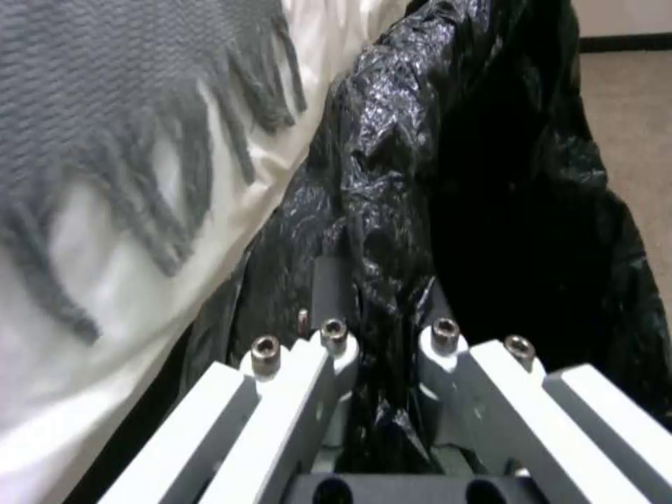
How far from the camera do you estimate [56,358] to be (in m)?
0.218

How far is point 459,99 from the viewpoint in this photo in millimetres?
142

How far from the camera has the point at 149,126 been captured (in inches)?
10.31

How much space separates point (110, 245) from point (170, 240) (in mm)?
44

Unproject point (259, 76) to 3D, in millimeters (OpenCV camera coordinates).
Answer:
(-82, -141, 367)

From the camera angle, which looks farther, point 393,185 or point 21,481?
point 21,481

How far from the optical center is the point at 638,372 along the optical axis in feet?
0.642

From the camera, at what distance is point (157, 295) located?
0.905ft

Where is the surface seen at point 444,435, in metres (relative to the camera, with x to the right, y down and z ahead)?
(0.028, 0.036, 0.088)

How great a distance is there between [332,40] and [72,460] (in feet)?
1.553

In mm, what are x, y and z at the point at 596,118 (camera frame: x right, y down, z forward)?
(808, -307, 1047)

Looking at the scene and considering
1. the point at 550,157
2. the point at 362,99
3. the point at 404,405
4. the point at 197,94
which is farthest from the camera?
the point at 197,94

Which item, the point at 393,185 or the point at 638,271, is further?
the point at 638,271

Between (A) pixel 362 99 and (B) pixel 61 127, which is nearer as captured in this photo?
(A) pixel 362 99

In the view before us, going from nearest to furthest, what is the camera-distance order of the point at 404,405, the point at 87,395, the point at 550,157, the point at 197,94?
the point at 404,405, the point at 550,157, the point at 87,395, the point at 197,94

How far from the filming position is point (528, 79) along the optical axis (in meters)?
0.164

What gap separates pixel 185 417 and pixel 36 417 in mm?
216

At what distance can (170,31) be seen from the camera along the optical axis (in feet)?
0.900

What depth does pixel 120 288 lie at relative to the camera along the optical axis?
0.250m

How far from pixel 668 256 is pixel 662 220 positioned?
0.098m

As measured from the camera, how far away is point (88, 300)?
0.759ft

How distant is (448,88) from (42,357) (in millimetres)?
260

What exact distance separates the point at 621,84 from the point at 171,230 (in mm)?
1490
